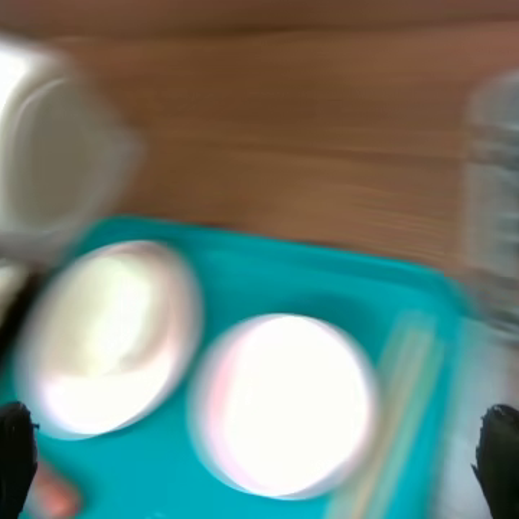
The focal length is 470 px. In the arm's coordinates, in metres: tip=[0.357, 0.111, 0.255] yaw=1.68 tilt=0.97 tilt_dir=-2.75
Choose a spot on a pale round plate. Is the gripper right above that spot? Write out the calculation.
Pale round plate: at (81, 404)
Where the gripper would land: (406, 479)
Offset right in the image ≈ -0.284 m
Offset up in the image ≈ 0.065 m
Image right, in the arm's axes = (cos(yaw), sin(yaw)) = (cos(1.68), sin(1.68)) = (-0.109, 0.994)
Image up, in the arm's axes = (-sin(yaw), cos(yaw)) = (-0.994, -0.109)
Move = offset right × image right + offset up × image up = -0.284 × (-0.109, 0.994) + 0.065 × (-0.994, -0.109) = (-0.034, -0.289) m
New position = tip + move = (0.357, 0.111) + (-0.034, -0.289) = (0.323, -0.178) m
Length of the move = √((-0.034)² + (-0.289)²) = 0.291 m
Lined up (within 0.02 m)? 0.291 ≥ 0.02, so no
